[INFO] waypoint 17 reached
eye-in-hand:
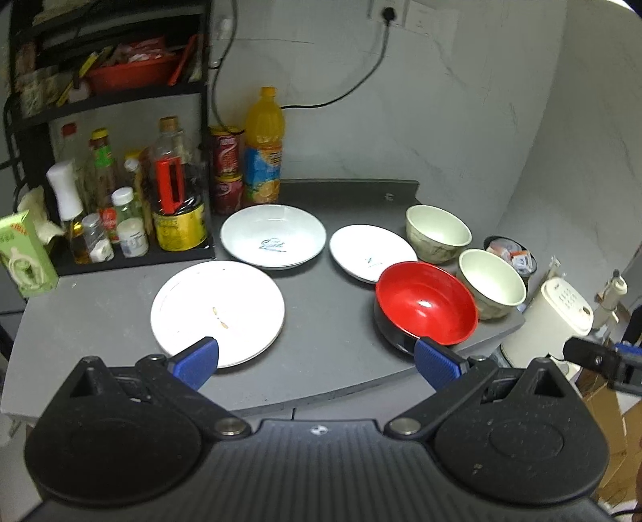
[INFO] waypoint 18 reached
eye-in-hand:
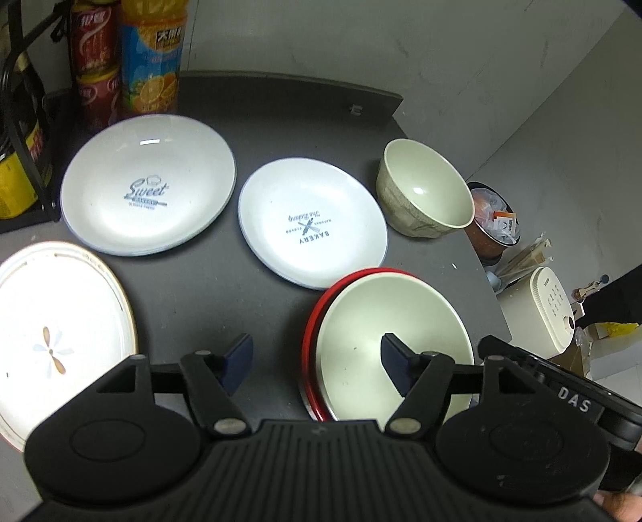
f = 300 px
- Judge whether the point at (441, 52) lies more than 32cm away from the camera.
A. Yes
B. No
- A
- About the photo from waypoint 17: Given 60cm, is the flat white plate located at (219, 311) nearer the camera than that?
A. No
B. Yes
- B
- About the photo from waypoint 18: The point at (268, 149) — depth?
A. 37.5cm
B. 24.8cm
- A
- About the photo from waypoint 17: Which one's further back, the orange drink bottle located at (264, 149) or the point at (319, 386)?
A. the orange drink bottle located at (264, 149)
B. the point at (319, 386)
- A
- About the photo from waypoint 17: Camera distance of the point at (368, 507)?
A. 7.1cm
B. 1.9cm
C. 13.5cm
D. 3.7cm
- D
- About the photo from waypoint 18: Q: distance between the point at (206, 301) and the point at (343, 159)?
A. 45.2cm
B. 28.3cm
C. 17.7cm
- B
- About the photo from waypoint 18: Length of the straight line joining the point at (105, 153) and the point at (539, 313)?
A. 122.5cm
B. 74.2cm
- B
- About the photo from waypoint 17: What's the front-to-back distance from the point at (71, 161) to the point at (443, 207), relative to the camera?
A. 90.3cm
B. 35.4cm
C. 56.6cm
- C
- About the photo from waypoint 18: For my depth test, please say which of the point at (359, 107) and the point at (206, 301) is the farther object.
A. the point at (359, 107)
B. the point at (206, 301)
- A
